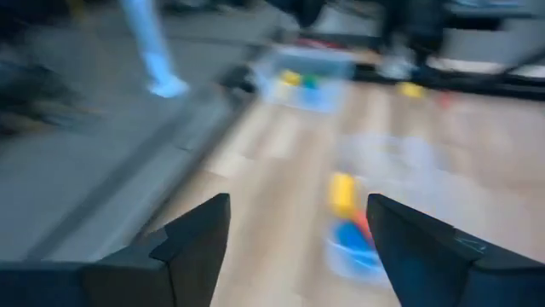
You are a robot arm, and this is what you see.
The yellow block at (343, 196) sits 297 mm from the gripper's fingertips.
